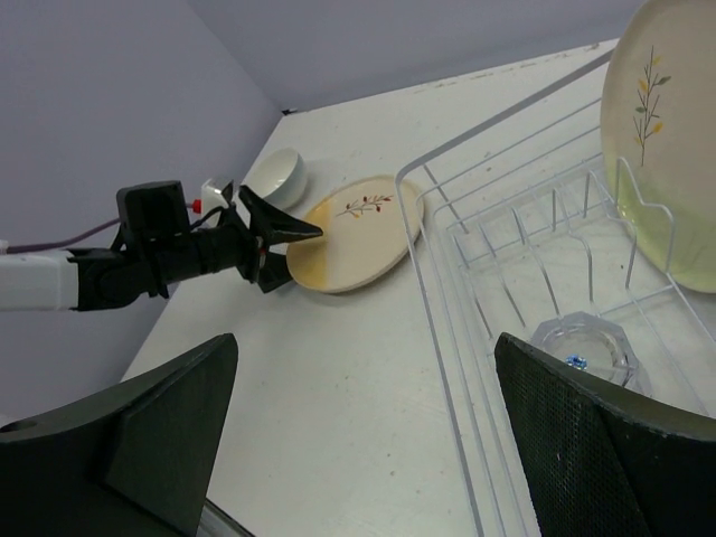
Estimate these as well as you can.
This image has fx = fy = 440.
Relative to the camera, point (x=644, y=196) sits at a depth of 0.364 m.
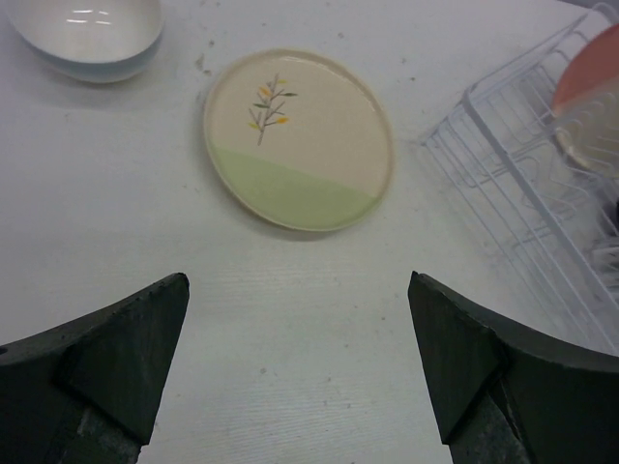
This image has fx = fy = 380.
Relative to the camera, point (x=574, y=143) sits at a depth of 0.521 m.
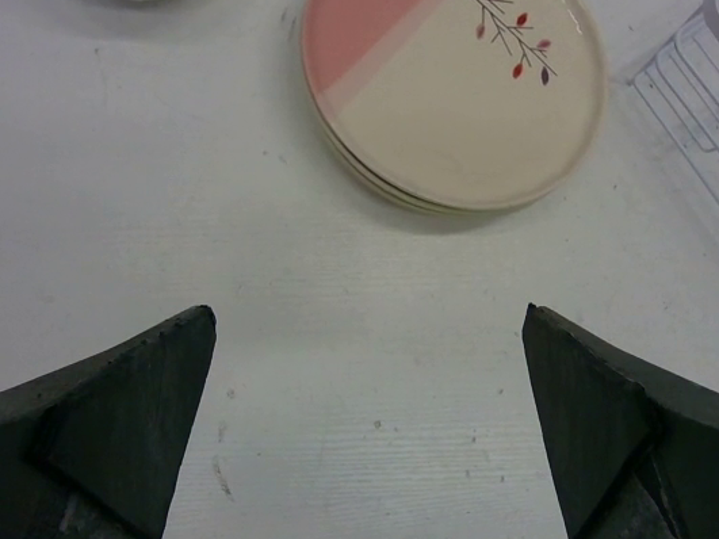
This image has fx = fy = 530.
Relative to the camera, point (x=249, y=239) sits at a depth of 0.339 m.
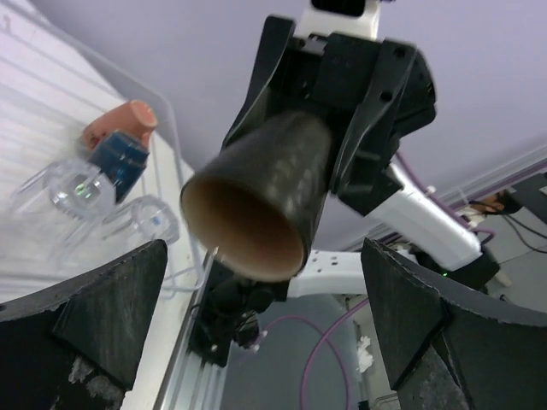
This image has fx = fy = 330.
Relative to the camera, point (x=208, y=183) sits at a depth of 0.146 m.
